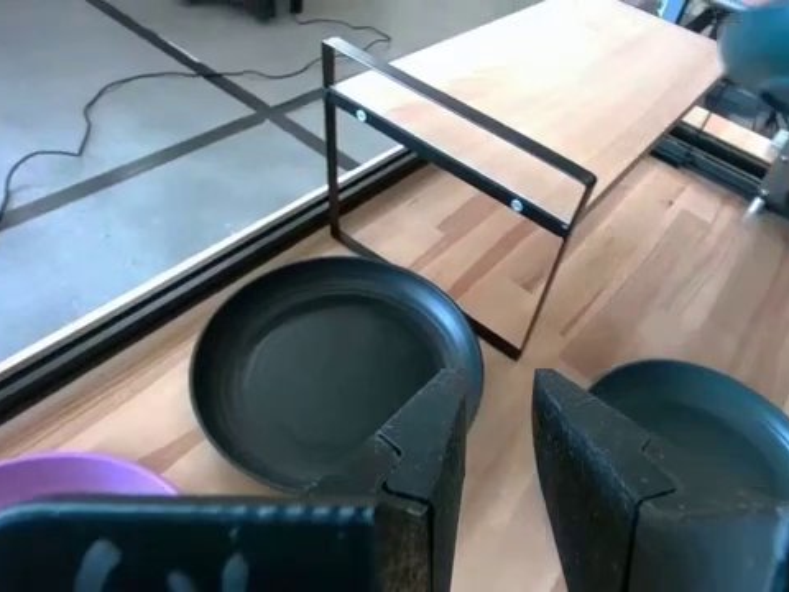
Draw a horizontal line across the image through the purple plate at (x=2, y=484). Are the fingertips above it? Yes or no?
Yes.
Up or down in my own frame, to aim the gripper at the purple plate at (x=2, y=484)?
down
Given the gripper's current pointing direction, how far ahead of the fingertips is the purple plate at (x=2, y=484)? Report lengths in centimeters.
13.3
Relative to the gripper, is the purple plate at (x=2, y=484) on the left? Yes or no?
Yes.
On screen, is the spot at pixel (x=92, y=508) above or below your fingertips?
Below.
